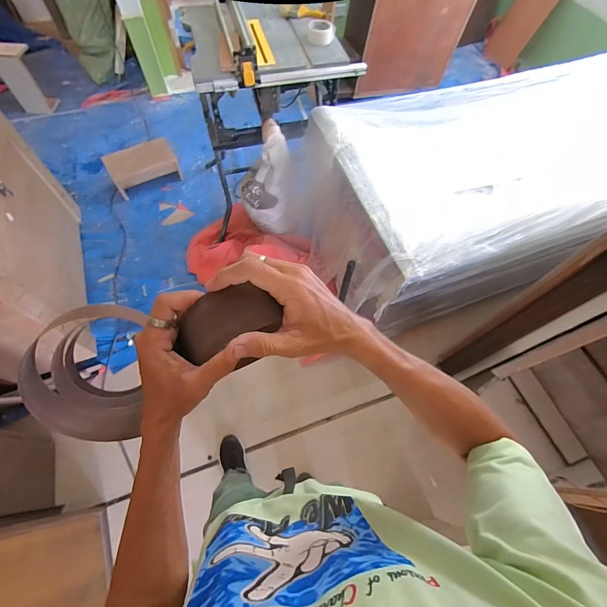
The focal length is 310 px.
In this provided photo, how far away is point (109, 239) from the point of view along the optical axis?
1.88 meters

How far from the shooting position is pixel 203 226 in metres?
1.94

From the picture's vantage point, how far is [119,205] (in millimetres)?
2063

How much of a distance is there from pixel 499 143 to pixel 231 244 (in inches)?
52.69

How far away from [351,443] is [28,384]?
1268 millimetres

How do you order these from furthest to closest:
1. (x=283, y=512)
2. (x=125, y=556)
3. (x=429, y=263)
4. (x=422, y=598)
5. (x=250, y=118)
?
(x=250, y=118), (x=429, y=263), (x=283, y=512), (x=125, y=556), (x=422, y=598)

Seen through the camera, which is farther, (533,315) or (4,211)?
(4,211)

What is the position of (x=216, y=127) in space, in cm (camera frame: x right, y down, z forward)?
(-39.1, -79.3, 141.9)

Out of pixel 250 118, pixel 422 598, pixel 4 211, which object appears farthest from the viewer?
pixel 250 118

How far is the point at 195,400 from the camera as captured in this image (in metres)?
0.28

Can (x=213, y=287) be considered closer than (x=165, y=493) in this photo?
Yes

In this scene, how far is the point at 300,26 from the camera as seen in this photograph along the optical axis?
137.0 cm

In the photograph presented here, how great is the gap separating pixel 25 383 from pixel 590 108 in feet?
6.59

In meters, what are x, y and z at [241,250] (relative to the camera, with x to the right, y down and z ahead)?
(-0.343, -0.289, 1.727)

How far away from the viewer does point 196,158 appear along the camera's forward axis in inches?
90.49

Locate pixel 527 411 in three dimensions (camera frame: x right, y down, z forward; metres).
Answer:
(1.021, 0.493, 1.436)

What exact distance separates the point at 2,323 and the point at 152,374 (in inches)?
44.82

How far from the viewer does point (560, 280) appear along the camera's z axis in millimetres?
910

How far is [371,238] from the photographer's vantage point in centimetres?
107.0

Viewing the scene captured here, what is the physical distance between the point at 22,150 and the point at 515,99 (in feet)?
7.65

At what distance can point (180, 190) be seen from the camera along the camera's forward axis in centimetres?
211.4

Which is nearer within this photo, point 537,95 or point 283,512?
point 283,512

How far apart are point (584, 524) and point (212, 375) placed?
1591 mm
